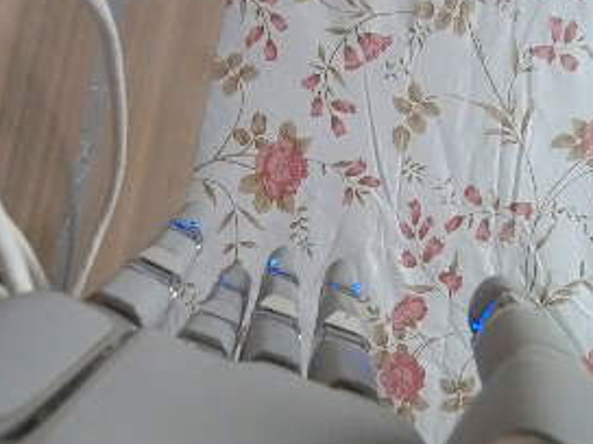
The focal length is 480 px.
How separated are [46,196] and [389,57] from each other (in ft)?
1.377

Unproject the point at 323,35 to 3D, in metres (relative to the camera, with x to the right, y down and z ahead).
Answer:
(0.029, -0.182, 0.531)

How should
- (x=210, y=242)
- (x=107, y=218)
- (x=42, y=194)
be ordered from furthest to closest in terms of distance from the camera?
(x=210, y=242), (x=107, y=218), (x=42, y=194)

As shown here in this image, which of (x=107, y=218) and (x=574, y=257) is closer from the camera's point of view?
(x=107, y=218)

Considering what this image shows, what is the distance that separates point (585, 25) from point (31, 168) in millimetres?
584

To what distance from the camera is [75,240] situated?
0.231 metres

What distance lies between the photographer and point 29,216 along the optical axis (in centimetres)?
18.6

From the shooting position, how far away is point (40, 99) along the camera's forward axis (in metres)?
0.181

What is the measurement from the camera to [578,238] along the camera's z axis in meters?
0.531

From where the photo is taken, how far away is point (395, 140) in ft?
1.730

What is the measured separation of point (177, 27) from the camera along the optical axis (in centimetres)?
34.8

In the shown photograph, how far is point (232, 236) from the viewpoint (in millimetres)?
507

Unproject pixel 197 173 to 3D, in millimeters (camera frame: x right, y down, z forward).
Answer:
(-104, -46, 510)

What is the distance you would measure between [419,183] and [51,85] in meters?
0.406

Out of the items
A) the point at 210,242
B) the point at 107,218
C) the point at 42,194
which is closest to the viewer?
the point at 42,194

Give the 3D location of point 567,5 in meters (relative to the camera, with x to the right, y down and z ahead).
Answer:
(0.299, -0.219, 0.549)

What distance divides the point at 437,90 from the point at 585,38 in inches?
6.94

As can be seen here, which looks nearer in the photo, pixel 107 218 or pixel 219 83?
pixel 107 218

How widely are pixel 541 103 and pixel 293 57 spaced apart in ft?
0.904

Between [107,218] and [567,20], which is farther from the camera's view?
[567,20]

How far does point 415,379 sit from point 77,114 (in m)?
0.420

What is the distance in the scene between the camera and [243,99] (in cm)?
52.0

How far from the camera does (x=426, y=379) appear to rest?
0.510 meters
